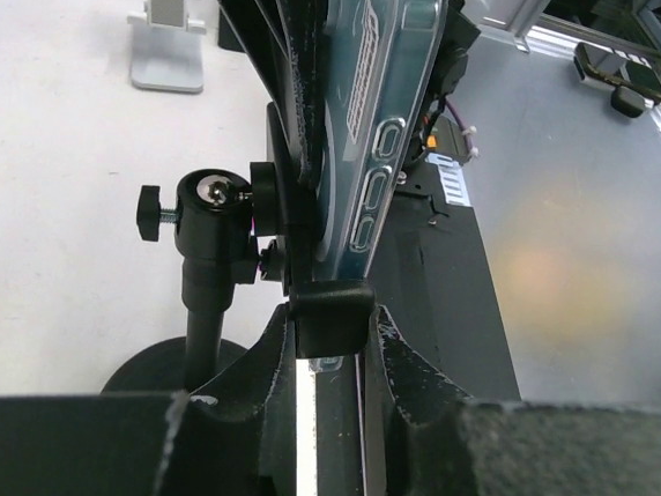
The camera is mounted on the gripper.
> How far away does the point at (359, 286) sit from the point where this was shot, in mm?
about 128 mm
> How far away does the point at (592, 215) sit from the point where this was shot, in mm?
about 514 mm
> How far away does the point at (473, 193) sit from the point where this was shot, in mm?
about 479 mm
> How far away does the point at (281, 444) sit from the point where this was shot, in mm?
about 59 mm
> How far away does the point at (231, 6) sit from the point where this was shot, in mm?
about 152 mm
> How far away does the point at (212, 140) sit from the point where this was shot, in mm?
about 425 mm
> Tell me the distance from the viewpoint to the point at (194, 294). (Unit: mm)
about 185 mm
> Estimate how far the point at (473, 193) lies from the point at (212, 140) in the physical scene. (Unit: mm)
about 270 mm
